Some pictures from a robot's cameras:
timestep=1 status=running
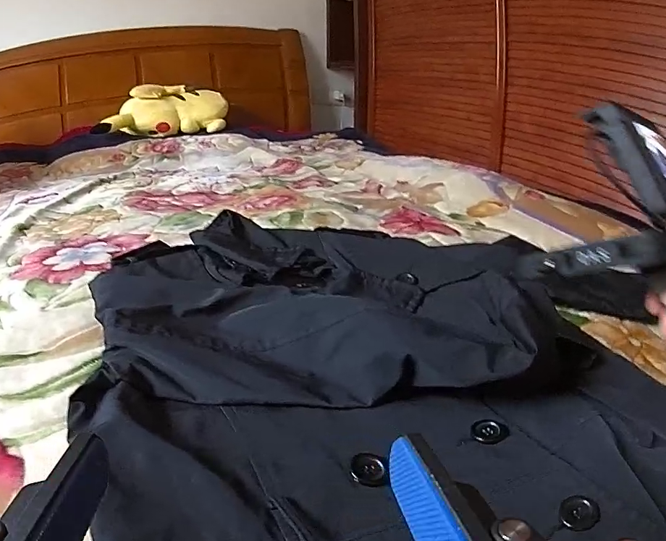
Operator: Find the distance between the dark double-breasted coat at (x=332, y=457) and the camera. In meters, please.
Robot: 0.25m
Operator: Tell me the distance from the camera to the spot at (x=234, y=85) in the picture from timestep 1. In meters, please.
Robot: 1.76m
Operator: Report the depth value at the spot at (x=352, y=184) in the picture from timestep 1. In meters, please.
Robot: 1.03m
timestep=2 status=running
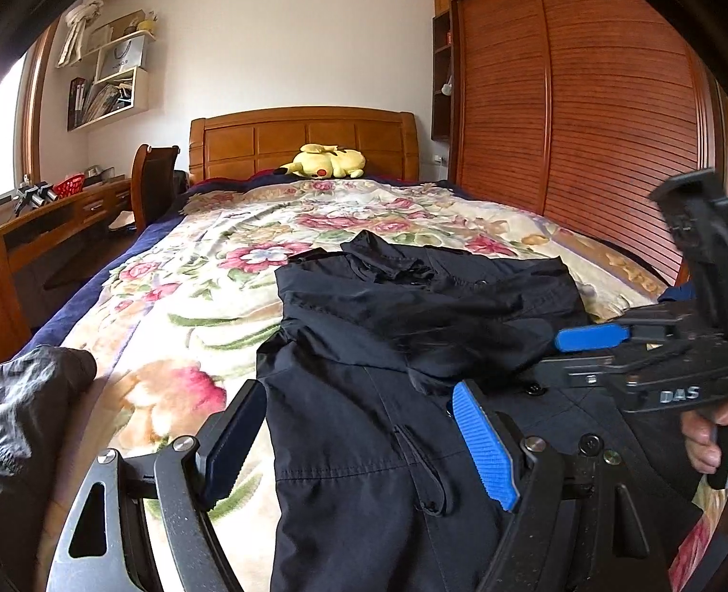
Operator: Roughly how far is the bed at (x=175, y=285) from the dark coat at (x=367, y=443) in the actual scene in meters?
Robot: 0.47m
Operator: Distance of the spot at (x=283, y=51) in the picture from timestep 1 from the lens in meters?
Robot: 1.84m
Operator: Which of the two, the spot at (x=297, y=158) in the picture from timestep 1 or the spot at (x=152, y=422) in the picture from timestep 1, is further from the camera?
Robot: the spot at (x=297, y=158) in the picture from timestep 1
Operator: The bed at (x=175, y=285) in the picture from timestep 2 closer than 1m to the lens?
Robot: yes
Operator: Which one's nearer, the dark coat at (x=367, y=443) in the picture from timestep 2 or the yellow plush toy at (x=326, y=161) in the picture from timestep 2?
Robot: the dark coat
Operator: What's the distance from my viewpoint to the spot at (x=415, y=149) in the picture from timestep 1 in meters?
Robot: 1.53m
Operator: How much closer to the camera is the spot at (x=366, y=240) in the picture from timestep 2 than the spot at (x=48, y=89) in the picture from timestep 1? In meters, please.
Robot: 0.79m
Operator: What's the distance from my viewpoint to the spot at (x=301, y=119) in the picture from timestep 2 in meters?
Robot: 1.55m
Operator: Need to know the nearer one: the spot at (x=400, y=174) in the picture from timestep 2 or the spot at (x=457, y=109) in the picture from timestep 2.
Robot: the spot at (x=457, y=109) in the picture from timestep 2
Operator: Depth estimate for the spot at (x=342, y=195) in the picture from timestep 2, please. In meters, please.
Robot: 1.36m
